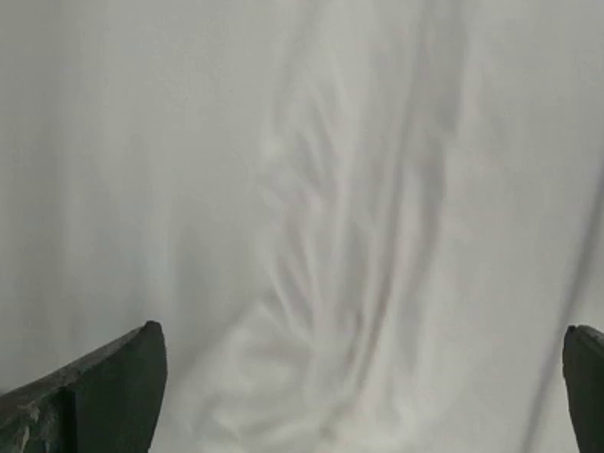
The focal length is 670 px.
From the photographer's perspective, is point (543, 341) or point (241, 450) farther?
point (241, 450)

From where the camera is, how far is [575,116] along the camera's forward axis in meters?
0.296

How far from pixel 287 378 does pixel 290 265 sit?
6.8cm

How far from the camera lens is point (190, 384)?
449 mm

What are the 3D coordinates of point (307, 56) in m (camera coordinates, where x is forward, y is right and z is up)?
(0.385, 0.004, 0.097)

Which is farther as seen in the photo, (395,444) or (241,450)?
(241,450)

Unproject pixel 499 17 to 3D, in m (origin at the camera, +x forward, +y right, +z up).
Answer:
(0.317, 0.097, 0.102)

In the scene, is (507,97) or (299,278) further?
(299,278)

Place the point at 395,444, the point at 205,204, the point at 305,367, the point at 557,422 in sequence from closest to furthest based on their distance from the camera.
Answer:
the point at 557,422 < the point at 395,444 < the point at 305,367 < the point at 205,204

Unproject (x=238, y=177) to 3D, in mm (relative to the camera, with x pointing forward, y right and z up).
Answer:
(419, -38, 30)

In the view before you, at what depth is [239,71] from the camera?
41.6cm

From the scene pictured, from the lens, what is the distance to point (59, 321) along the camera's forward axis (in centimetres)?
53.1

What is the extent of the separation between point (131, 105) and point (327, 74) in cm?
16.3

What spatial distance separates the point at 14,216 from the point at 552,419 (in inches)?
17.46

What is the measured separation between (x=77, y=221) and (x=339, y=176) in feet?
0.768

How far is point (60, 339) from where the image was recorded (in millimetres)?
530

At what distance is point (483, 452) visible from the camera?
1.069 ft

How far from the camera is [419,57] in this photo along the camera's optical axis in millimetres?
343

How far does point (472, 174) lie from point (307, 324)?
0.435 feet

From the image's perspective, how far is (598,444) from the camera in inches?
4.65

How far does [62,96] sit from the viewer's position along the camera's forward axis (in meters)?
0.520

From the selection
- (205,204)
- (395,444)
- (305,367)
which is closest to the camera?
(395,444)

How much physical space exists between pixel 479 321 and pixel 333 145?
0.127 meters
